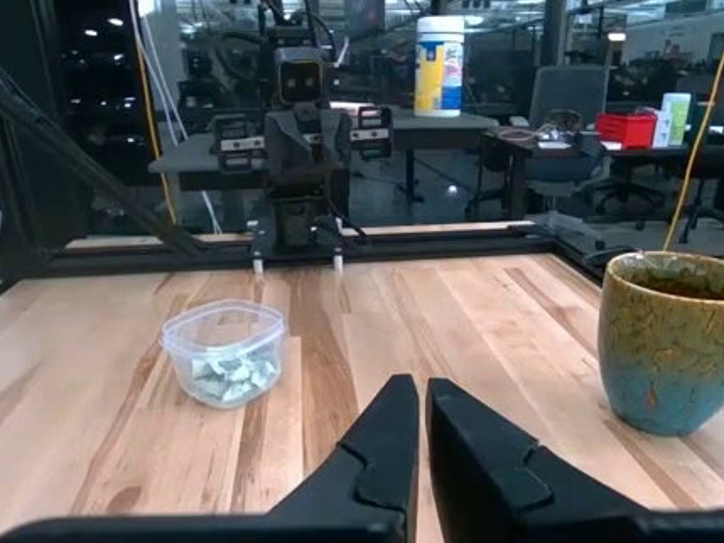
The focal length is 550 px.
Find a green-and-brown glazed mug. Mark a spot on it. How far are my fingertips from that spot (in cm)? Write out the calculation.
Where the fingertips would meet: at (429, 397), depth ~ 10.9 cm
Green-and-brown glazed mug: at (687, 316), depth ~ 33.8 cm
Forward = object depth - fingertip depth = 33.8 - 10.9 = 22.9 cm
Right of the fingertips ~ 18.2 cm
Down from the fingertips ~ -1.1 cm
Total distance = sqrt(forward**2 + right**2 + down**2) = sqrt(22.9**2 + 18.2**2 + (-1.1)**2) = 29.3 cm
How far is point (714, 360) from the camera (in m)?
0.34
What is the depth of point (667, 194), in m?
3.61
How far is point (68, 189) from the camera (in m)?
0.77
